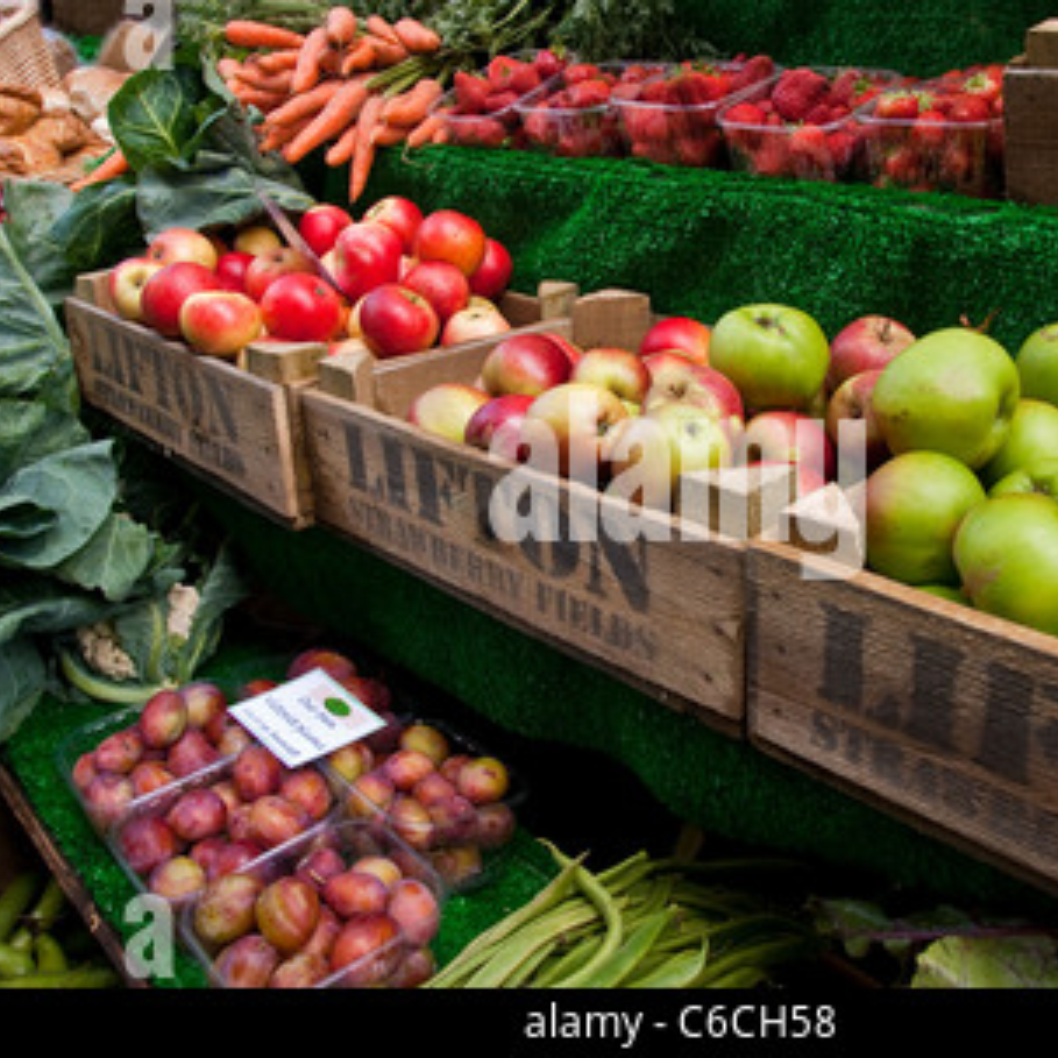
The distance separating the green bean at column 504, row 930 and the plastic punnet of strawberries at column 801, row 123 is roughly 646 millimetres.
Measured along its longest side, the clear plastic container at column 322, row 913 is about 181 millimetres.
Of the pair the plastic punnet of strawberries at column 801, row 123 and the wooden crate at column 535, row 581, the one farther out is the plastic punnet of strawberries.
